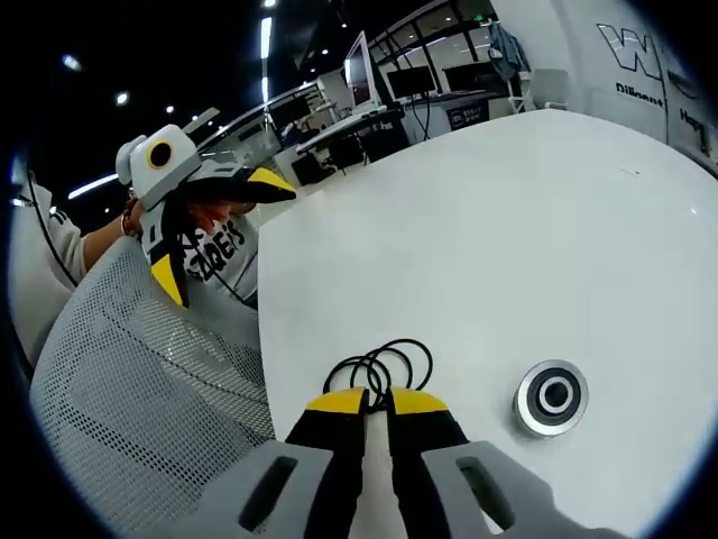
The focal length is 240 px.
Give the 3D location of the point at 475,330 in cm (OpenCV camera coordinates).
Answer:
(7.0, 3.6, 14.4)

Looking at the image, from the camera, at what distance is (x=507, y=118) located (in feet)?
1.76

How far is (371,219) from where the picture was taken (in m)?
0.31

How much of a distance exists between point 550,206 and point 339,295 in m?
0.25

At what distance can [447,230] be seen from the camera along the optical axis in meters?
0.23

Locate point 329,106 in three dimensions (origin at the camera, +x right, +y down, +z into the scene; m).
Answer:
(-0.647, -2.772, 3.126)

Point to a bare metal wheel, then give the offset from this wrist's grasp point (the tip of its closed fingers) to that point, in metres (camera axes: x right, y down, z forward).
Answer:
(550,395), offset (0.084, -0.004, -0.047)

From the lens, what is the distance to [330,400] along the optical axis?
0.280ft

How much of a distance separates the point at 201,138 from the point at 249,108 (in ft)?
4.27

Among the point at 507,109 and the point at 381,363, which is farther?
the point at 507,109

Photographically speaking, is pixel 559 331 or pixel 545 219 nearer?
pixel 559 331

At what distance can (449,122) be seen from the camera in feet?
5.25

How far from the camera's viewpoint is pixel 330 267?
260 millimetres

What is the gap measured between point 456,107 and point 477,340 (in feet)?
6.81

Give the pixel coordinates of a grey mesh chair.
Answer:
[147, 393]

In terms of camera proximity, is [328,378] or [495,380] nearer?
[495,380]

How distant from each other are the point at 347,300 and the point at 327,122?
4643mm

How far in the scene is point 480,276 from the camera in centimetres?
17.3

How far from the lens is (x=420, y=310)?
0.17 metres
